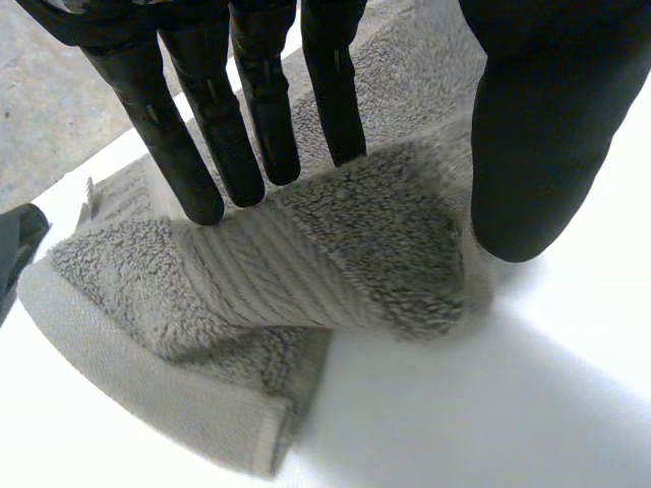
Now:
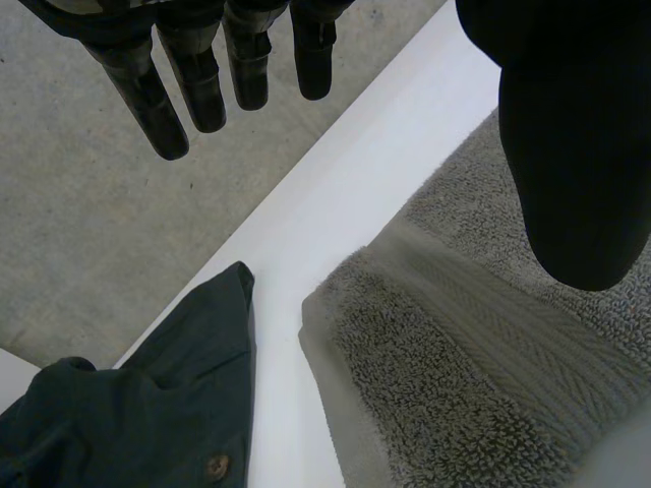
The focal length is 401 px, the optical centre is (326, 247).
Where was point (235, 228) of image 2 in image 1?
[64, 174]
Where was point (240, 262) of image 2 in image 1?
[32, 205]
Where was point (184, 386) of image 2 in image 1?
out of view
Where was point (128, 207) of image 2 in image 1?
out of view
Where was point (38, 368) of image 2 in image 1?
out of view
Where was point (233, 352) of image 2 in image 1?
out of view
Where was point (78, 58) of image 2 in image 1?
out of view
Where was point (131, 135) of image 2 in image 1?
out of view
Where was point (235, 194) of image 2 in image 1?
[67, 136]
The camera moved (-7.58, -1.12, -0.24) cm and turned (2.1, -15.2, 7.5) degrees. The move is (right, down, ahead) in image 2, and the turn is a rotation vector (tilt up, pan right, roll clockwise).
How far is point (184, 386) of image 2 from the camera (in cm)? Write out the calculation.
In image 1: out of view, so can't triangulate
Depth by eye ≈ 31.9 cm
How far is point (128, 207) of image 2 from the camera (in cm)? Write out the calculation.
In image 1: out of view, so can't triangulate
Depth by eye ≈ 60.4 cm
